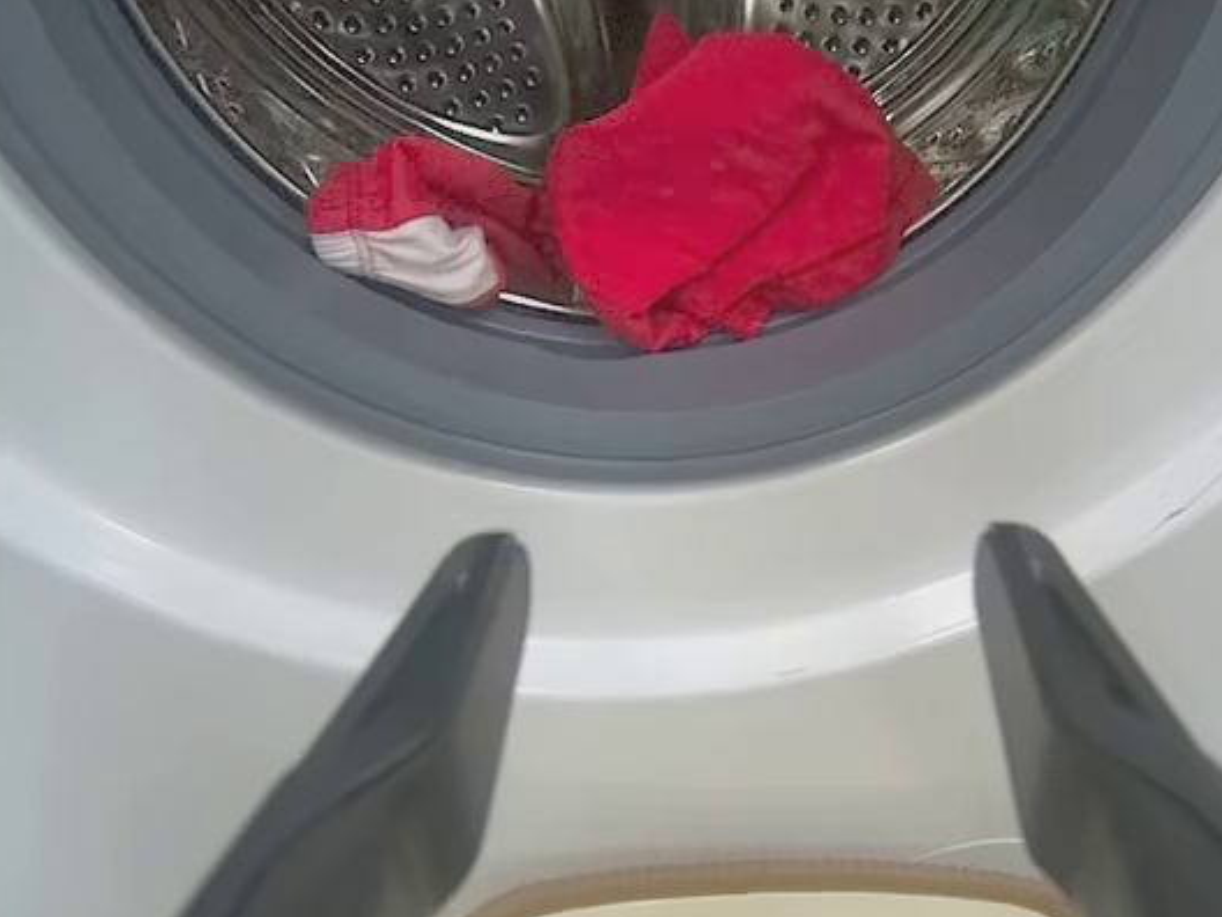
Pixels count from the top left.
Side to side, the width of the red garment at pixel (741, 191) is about 96 mm.
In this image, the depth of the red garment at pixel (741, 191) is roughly 377 mm.
